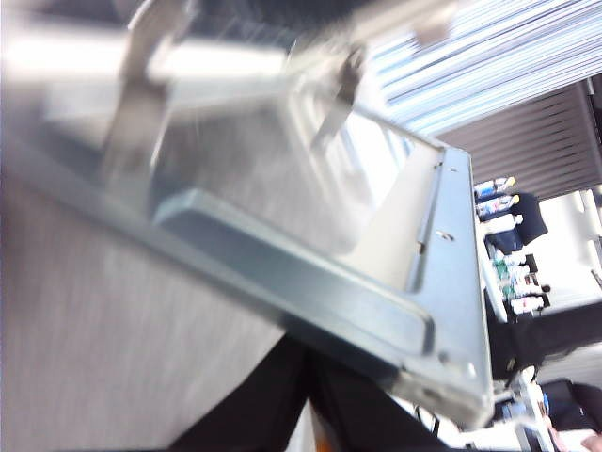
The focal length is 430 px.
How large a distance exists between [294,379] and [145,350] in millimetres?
152

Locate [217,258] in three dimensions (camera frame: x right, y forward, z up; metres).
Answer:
(-0.022, 0.106, -0.008)

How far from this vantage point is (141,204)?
4.67 inches

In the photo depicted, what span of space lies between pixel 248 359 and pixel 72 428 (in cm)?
12.6

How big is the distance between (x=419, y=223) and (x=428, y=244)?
0.027 meters

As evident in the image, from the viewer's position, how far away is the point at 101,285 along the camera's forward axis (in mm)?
207

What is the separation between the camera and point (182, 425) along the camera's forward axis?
0.226 metres

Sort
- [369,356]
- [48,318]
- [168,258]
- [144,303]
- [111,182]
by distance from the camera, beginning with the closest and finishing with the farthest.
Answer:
[369,356] < [168,258] < [111,182] < [48,318] < [144,303]

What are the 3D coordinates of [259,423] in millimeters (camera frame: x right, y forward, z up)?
(-8, 74, -34)

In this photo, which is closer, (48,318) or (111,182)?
(111,182)

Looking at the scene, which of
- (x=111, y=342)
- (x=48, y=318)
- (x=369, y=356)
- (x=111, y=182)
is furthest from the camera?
(x=111, y=342)

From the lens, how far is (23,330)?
171mm

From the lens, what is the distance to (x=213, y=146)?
0.323 m

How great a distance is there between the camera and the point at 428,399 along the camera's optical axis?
3.42 inches

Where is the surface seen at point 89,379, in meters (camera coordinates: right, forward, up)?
(-0.096, 0.189, -0.067)

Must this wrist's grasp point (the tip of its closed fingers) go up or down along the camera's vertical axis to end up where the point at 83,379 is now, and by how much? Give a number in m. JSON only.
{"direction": "down", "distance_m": 0.037}

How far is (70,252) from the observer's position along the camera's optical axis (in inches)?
7.79

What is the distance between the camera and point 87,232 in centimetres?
20.9

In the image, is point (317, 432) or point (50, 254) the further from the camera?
point (50, 254)

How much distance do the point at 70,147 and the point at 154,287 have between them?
10.3 cm

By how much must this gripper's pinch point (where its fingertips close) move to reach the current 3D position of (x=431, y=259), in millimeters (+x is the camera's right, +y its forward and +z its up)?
(38, 13, 19)

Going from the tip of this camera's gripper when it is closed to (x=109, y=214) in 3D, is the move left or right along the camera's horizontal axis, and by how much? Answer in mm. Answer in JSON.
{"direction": "left", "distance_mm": 56}

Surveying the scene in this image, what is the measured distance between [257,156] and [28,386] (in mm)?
248

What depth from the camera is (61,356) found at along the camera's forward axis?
0.181 m

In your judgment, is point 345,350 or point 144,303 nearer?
point 345,350

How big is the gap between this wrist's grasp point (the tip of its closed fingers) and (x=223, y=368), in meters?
0.162

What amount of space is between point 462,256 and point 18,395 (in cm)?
17.2
